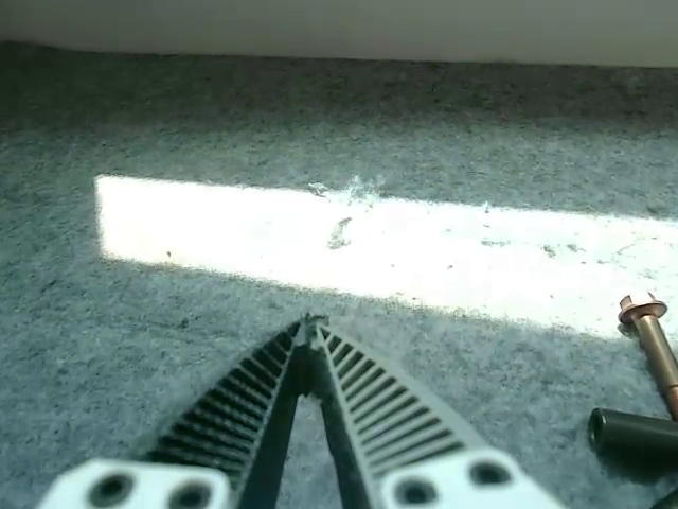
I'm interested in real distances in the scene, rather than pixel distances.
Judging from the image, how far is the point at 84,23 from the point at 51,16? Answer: 3.4 centimeters.
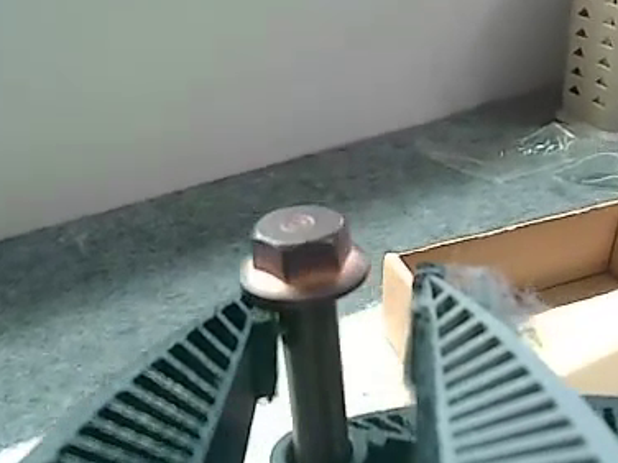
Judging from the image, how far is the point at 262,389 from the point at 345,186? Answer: 41.5 centimeters.
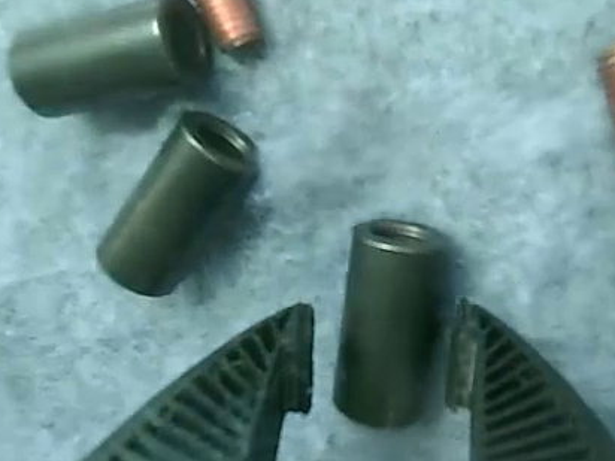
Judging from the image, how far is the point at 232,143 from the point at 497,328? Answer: 6.0 centimeters.
